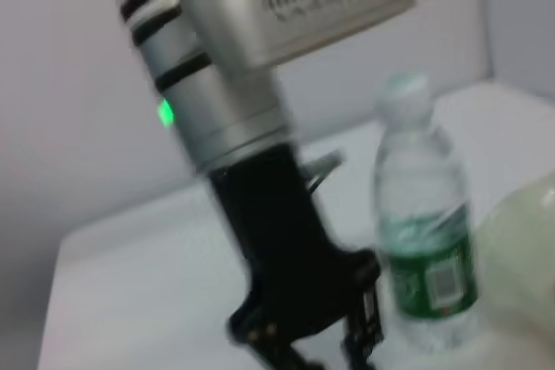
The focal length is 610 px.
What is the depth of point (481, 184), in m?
0.60
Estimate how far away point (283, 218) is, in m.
0.31
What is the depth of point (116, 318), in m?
0.56
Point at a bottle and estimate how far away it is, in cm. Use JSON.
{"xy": [423, 207], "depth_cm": 36.9}
